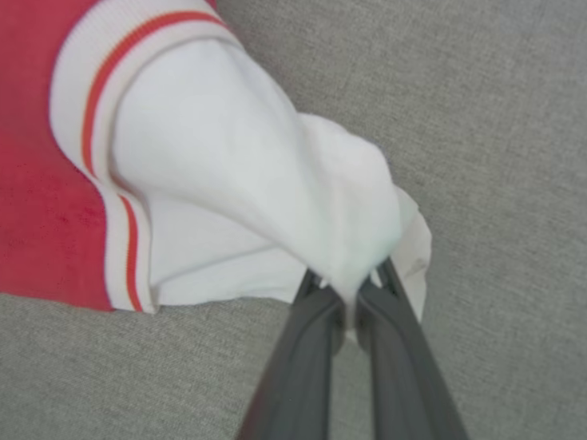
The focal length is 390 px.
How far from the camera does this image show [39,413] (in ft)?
0.57

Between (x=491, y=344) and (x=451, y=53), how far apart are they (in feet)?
0.43

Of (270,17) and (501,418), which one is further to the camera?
(270,17)

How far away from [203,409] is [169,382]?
0.02 metres

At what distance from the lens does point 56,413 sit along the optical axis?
0.17 metres

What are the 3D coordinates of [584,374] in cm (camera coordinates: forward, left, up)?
(15.2, -12.5, -6.8)

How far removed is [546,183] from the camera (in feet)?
0.53

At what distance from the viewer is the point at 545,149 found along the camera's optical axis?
0.532ft

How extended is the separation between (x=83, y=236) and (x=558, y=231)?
19.9cm

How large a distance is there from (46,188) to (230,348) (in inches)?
3.81

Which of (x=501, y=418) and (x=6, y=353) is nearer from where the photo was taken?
(x=501, y=418)

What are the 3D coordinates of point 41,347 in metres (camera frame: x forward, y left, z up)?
(0.174, 0.103, -0.053)

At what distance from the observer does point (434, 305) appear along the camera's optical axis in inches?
6.29

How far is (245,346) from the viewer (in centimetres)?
16.5

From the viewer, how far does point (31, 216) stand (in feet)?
0.55

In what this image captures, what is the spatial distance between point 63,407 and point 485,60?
23.7 cm

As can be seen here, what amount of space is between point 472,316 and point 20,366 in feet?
0.63

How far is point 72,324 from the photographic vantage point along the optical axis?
172 mm

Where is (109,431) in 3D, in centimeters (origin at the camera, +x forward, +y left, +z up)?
(17.0, 7.5, -8.8)

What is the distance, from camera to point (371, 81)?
16.9 cm
